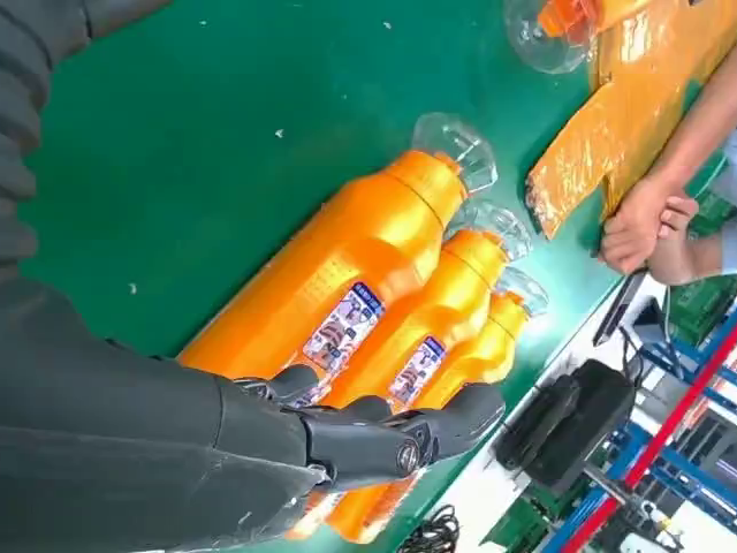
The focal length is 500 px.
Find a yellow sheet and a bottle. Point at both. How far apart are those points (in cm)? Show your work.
Yellow sheet: pixel (662, 51), depth ~ 48.9 cm
Bottle: pixel (357, 259), depth ~ 27.2 cm
Gap in the image plane ~ 36.5 cm
Depth gap = 48.9 - 27.2 = 21.7 cm
Straight-line distance = sqrt(gap in the image plane**2 + depth gap**2) = sqrt(36.5**2 + 21.7**2) = 42.5 cm
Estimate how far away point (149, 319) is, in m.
0.27
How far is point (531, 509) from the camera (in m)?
2.12
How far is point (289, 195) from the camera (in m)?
0.29
